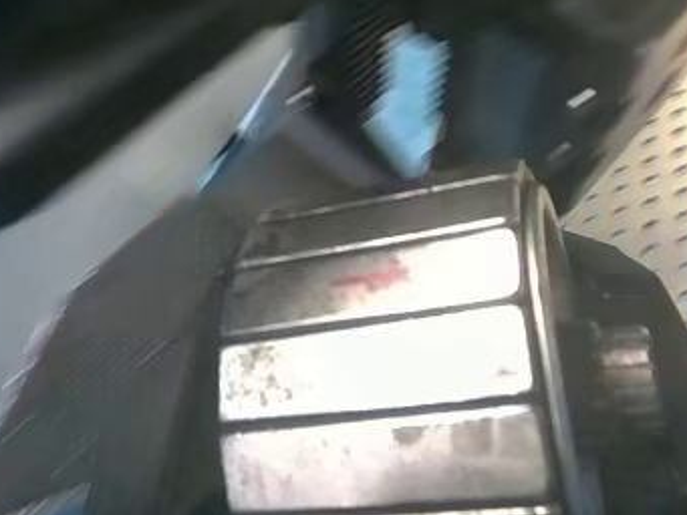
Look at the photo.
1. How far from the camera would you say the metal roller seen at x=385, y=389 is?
7 cm.
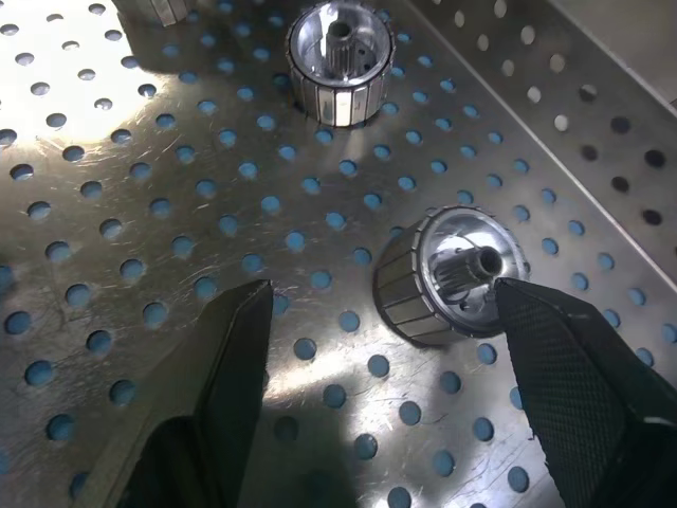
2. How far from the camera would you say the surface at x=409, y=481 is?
11 cm.
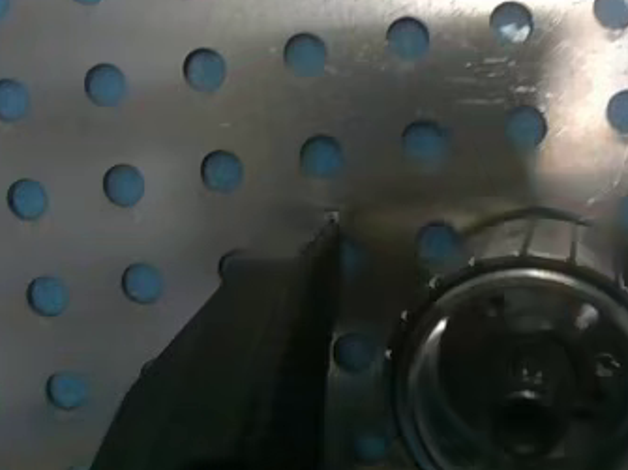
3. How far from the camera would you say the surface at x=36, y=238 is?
12 cm.
